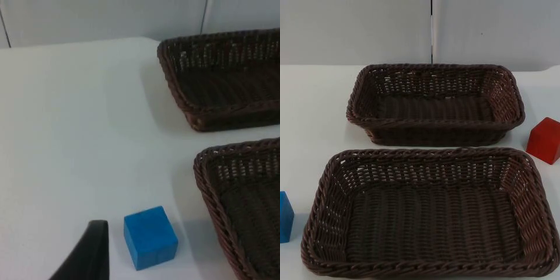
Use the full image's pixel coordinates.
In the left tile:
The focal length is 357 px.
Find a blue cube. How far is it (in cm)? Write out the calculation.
Location: (151, 236)
Edges: (141, 211), (159, 263)
Size in pixels = √((159 - 141)² + (263 - 211)²) = 55 px
Physical size ≈ 6.5 cm
Distance from the camera = focal length × physical size / size in pixels = 357 × 6.5 / 55 = 42.2 cm
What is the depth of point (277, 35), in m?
0.634
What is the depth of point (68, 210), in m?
0.479
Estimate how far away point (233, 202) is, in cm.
47.2
